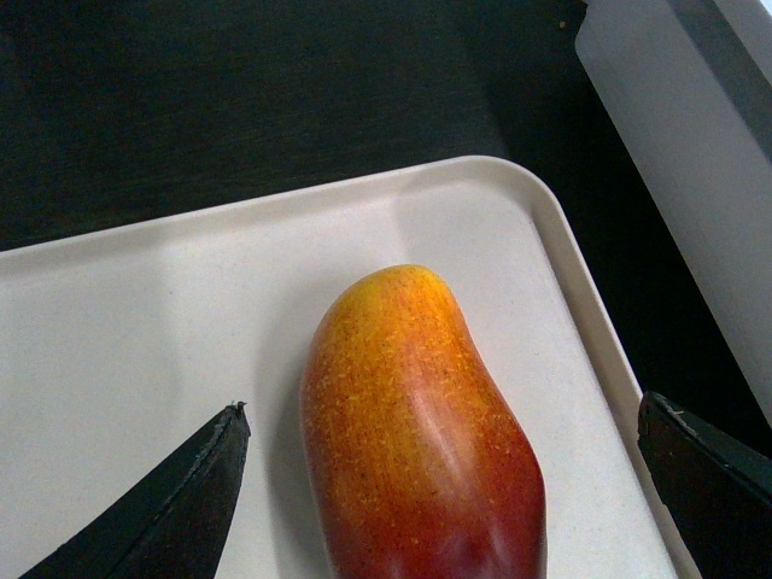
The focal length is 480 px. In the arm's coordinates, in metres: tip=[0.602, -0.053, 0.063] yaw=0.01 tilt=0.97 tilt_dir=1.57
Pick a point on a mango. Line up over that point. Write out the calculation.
Mango: at (421, 446)
Spot straight below the gripper: (433, 426)
Error right in the image: about -0.003 m
Error up in the image: about -0.005 m
Image right, in the arm's axes = (cos(yaw), sin(yaw)) = (cos(0.01), sin(0.01)) = (1.000, 0.010)
Image up, in the arm's axes = (-sin(yaw), cos(yaw)) = (-0.010, 1.000)
Move = error right * image right + error up * image up = -0.003 * (1.000, 0.010) + (-0.005) * (-0.010, 1.000) = (-0.003, -0.005) m
Goal = tip + move = (0.602, -0.053) + (-0.003, -0.005) = (0.599, -0.058) m
Length of the move = sqrt((-0.003)^2 + (-0.005)^2) = 0.006 m
Already lined up (within 0.02 m)? 0.006 < 0.02, so yes
